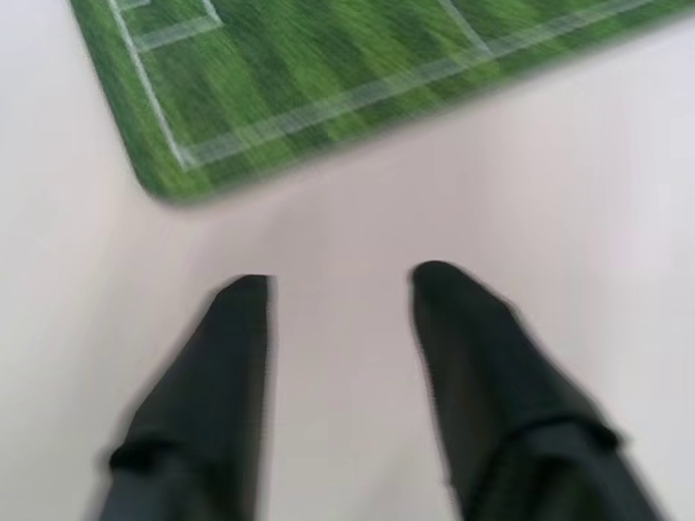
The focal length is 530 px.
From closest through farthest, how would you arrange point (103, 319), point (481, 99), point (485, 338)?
point (485, 338) < point (103, 319) < point (481, 99)

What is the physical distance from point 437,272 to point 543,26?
143 millimetres

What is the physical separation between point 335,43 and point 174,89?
2.16 inches

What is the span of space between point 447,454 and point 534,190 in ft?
0.336

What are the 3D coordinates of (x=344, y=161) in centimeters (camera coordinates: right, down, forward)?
(-0.1, -2.9, 15.5)

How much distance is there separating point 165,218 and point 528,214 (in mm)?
103

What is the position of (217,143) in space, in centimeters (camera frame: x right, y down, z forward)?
(-3.9, -3.5, 15.5)

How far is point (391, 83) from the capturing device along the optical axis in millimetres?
169

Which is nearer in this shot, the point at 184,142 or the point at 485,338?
the point at 485,338

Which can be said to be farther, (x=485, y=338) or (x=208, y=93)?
(x=208, y=93)

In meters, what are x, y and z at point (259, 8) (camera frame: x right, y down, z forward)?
(-0.030, -0.086, 0.177)

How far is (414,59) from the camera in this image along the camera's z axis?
6.89 inches

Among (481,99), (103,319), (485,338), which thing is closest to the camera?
(485,338)

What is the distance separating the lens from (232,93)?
163 mm

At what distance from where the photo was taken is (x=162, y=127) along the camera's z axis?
0.157 m

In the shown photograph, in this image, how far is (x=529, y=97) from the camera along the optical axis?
0.174m

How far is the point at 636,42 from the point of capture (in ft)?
0.631

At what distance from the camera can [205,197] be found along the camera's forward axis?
14.8cm

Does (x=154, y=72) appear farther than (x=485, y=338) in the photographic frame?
Yes

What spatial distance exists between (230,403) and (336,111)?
11.8 cm

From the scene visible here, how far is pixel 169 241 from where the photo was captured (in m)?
0.143

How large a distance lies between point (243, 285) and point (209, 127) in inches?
3.43

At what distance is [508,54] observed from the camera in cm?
18.2
